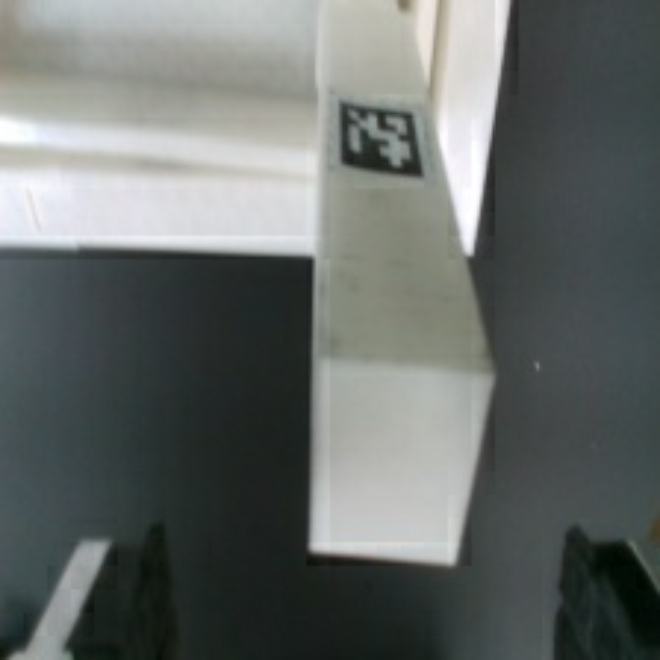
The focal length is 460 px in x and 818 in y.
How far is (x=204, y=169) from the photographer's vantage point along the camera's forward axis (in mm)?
189

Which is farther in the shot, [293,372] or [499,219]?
[293,372]

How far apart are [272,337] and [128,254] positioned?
0.255 ft

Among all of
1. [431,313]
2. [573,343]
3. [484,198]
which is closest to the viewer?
[431,313]

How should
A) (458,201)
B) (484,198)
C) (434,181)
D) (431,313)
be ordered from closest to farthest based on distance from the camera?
(431,313) < (434,181) < (458,201) < (484,198)

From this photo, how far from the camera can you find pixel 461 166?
189 mm

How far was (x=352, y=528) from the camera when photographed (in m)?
0.093

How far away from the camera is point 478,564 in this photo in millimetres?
328

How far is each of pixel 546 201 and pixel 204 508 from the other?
231 mm

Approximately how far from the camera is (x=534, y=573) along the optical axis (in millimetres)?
331

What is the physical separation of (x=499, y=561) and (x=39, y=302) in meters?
0.301

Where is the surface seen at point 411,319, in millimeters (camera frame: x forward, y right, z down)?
(85, 14, -1)

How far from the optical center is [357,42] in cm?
14.6

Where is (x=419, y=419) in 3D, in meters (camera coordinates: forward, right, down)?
(0.084, 0.015, 0.010)

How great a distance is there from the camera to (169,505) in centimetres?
31.0

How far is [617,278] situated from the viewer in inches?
9.56

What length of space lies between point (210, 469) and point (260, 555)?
0.057 m

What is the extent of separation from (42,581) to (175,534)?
0.109 m

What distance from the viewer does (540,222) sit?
0.231m

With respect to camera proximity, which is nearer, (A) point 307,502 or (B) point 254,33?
(B) point 254,33

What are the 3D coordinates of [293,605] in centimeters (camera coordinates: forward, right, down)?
(34.8, -3.1, 11.8)

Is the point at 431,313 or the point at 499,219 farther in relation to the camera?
the point at 499,219

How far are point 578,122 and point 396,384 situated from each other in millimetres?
175
